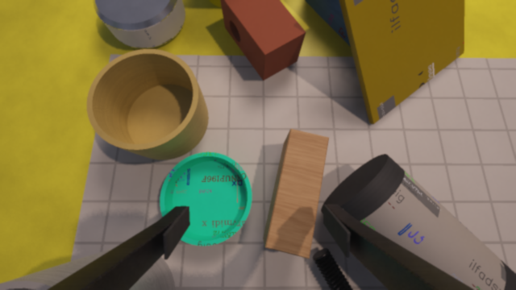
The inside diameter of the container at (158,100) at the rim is 0.079 m.
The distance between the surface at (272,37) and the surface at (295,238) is 0.169 m.
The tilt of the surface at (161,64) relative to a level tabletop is 89 degrees.
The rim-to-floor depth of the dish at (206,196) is 0.014 m.
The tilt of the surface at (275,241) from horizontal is 0 degrees.
